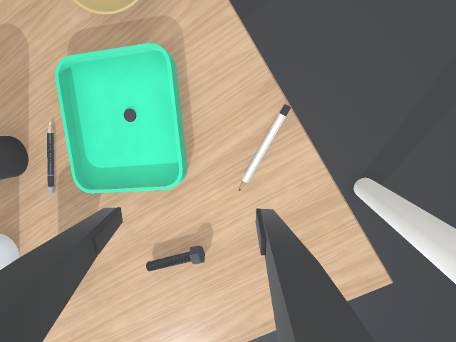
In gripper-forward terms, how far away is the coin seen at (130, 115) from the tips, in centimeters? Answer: Roughly 31.2 cm.
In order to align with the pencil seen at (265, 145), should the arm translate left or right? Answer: Right.
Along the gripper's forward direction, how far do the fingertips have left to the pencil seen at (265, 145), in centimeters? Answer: Roughly 26.7 cm.
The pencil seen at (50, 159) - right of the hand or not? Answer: No.
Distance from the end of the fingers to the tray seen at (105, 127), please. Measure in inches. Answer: Roughly 14.4 in.
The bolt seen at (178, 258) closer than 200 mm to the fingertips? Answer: No.
